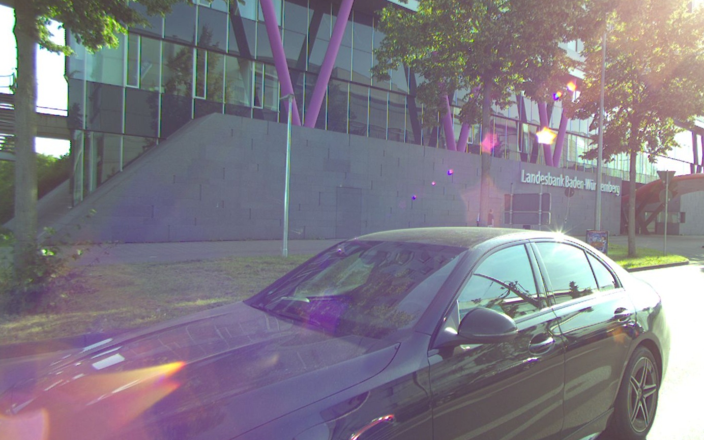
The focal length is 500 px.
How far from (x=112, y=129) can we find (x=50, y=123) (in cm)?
1916

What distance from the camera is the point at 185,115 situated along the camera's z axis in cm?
2174

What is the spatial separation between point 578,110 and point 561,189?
17.4 meters

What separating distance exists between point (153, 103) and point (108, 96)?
5.45 feet

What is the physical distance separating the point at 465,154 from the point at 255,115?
1269cm

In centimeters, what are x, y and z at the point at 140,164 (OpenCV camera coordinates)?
(-776, -195, 1888)

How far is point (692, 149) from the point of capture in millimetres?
54718

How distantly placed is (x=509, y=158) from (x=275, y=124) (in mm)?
16980

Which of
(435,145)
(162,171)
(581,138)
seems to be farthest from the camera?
(581,138)

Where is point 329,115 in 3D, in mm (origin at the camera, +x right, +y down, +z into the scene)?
(-1144, -5164, 25980)

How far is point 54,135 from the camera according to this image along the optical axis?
120 feet

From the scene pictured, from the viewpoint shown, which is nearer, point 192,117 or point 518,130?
point 192,117

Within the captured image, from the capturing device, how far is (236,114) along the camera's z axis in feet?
75.3

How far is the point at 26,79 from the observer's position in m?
7.33

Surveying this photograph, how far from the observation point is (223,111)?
2255cm

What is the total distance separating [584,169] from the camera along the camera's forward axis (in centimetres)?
3821

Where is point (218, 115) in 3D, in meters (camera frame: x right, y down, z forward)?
(-5.26, -3.95, 20.17)

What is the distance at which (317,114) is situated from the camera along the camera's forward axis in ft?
83.7

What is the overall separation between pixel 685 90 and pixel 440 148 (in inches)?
521

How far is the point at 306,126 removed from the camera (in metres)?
22.8

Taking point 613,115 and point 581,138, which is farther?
point 581,138

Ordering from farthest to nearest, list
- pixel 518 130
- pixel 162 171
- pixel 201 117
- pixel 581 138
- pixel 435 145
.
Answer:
pixel 581 138 > pixel 518 130 > pixel 435 145 > pixel 201 117 > pixel 162 171

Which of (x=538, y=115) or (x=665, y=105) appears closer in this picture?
(x=665, y=105)
